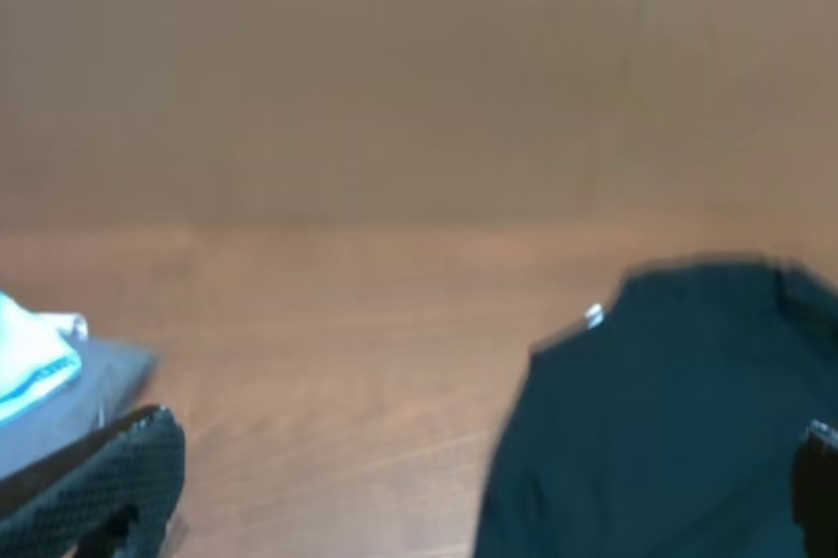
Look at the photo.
Question: vertical offset, wrist-cam image, gripper line to the grey garment at [2, 449]
Roughly is fine.
Answer: down: 204 millimetres

